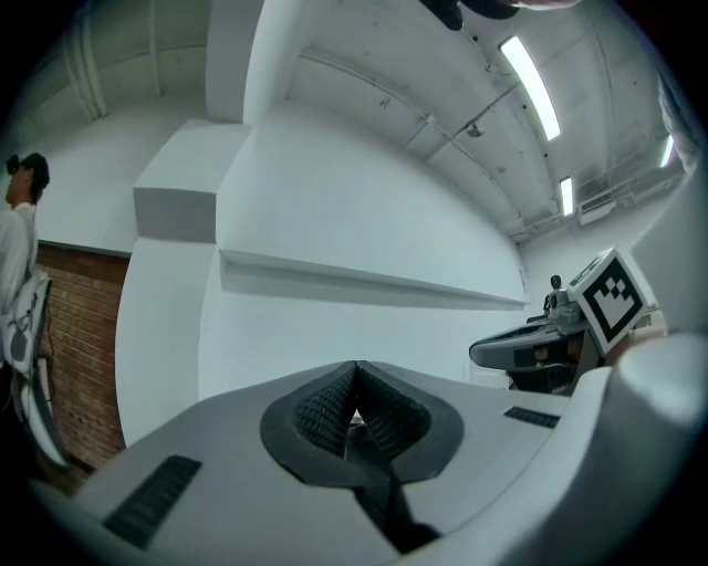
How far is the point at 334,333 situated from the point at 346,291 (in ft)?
0.837

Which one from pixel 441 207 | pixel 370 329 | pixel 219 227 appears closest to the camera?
pixel 219 227

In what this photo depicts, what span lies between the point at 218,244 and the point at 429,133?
2.310 metres

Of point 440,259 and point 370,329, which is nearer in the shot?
point 370,329

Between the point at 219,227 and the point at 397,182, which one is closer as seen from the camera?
the point at 219,227

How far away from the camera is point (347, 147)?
1.207m

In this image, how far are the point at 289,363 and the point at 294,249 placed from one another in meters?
0.562

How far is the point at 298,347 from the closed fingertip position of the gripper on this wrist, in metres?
0.793

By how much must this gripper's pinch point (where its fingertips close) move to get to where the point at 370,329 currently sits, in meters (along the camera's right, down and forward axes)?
(0.089, 0.239, 0.888)

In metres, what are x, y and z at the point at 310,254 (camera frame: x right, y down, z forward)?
(-0.213, -0.134, 0.794)

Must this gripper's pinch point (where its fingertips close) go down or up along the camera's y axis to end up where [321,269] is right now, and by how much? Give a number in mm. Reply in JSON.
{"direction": "up", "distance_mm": 123}

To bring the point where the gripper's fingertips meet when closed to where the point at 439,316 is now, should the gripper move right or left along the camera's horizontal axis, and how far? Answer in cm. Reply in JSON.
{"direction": "right", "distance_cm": 72.3}

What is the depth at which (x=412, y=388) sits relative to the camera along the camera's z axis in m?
0.069

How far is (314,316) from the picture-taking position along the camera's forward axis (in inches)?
34.27

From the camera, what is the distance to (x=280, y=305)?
804mm

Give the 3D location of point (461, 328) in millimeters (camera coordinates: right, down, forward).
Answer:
(1055, 458, 1447)

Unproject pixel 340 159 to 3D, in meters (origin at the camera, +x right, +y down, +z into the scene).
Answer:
(-0.106, -0.940, 1.111)

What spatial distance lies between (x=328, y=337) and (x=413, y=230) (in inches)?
39.69

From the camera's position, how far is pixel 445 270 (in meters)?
1.307

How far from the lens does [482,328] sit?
165.9cm

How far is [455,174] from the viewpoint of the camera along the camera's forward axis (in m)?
1.970

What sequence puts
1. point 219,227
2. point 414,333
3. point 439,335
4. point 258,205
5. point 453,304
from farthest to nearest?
1. point 453,304
2. point 439,335
3. point 414,333
4. point 258,205
5. point 219,227

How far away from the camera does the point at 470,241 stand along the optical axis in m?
1.783

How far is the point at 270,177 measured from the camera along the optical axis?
803 mm

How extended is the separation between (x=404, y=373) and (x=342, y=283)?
0.910m

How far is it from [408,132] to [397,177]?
783mm

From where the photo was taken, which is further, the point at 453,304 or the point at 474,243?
the point at 474,243
